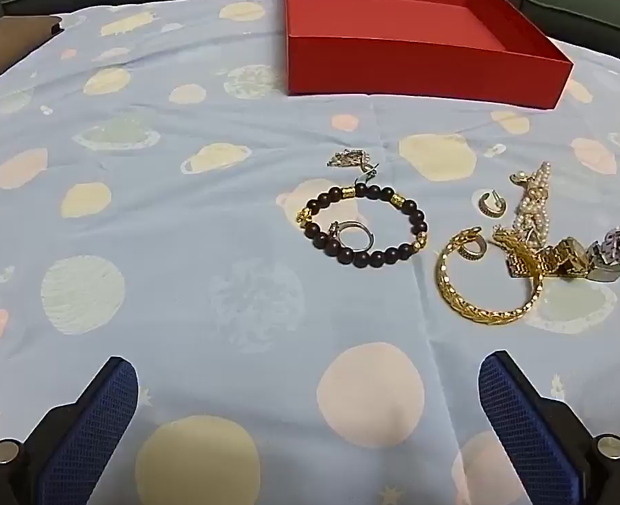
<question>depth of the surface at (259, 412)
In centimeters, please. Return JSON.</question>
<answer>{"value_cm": 16.8}</answer>
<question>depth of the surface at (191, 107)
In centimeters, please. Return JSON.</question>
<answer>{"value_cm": 29.7}</answer>
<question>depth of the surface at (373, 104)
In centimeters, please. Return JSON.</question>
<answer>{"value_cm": 30.2}</answer>
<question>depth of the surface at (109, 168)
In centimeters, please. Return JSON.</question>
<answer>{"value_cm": 25.5}</answer>
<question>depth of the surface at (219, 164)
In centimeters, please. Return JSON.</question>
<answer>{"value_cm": 25.8}</answer>
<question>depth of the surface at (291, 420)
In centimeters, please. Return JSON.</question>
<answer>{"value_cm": 16.7}</answer>
